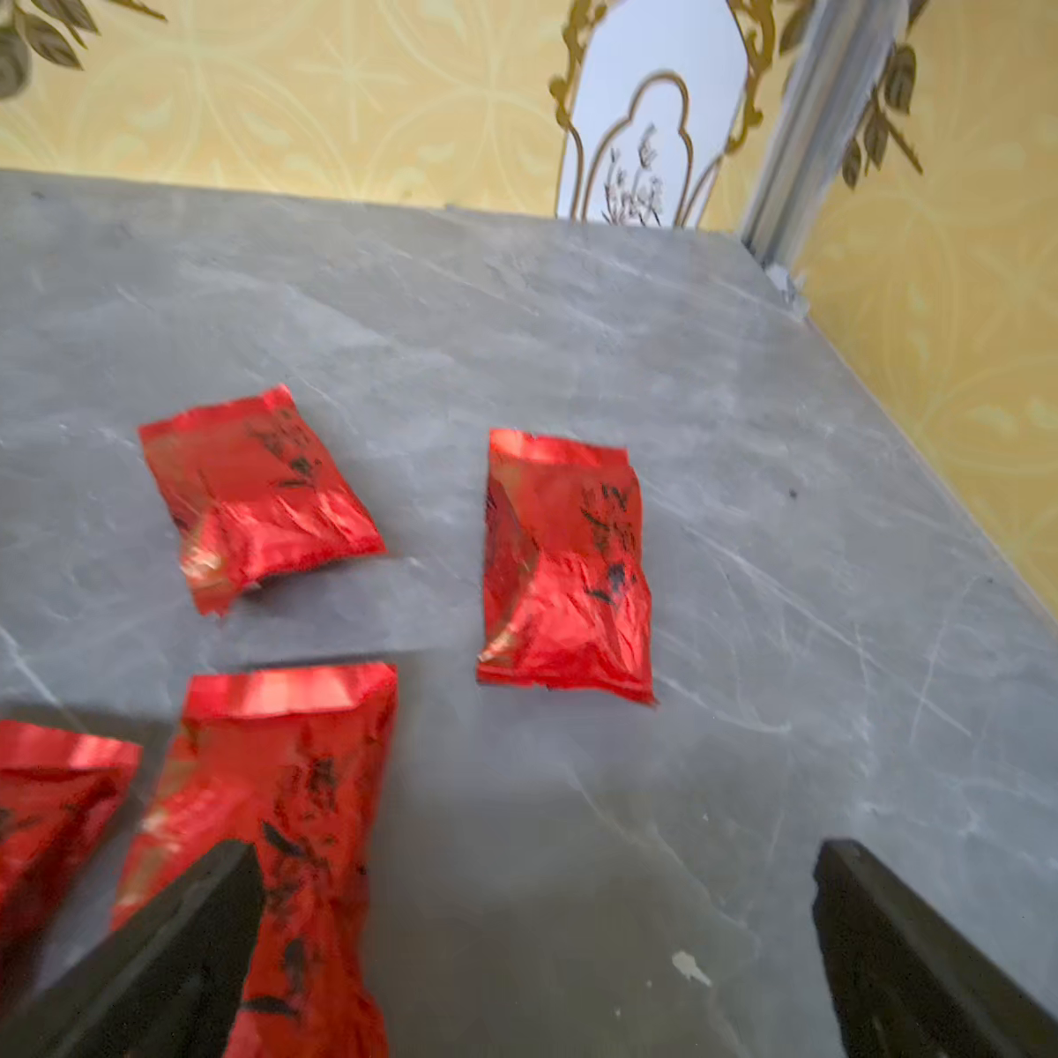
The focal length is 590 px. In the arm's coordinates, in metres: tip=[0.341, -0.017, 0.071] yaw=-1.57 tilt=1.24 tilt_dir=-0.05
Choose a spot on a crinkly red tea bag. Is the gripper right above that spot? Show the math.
Crinkly red tea bag: at (566, 597)
Where the gripper would land: (491, 960)
Error right in the picture ≈ 0.015 m
Error up in the picture ≈ 0.082 m
Picture right, in the arm's axes = (cos(yaw), sin(yaw)) = (cos(-1.57), sin(-1.57)) = (0.001, -1.000)
Picture up, in the arm's axes = (-sin(yaw), cos(yaw)) = (1.000, 0.001)
Move = error right · picture right + error up · picture up = 0.015 · (0.001, -1.000) + 0.082 · (1.000, 0.001) = (0.082, -0.015) m
New position = tip + move = (0.341, -0.017) + (0.082, -0.015) = (0.423, -0.032) m
Length of the move = √(0.082² + (-0.015)²) = 0.083 m
Lined up (within 0.02 m)? 0.083 ≥ 0.02, so no
